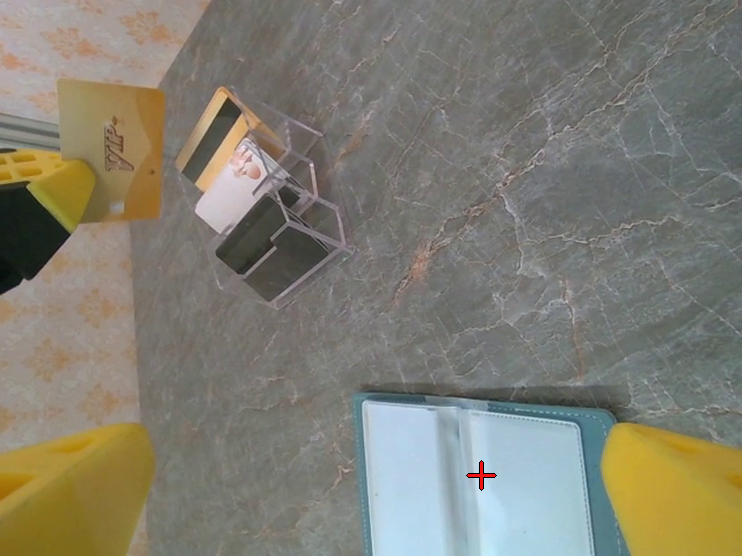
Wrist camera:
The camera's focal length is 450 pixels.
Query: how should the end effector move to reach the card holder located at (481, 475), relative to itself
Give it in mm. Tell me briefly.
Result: Roughly 49 millimeters right, 104 millimeters down and 79 millimeters forward.
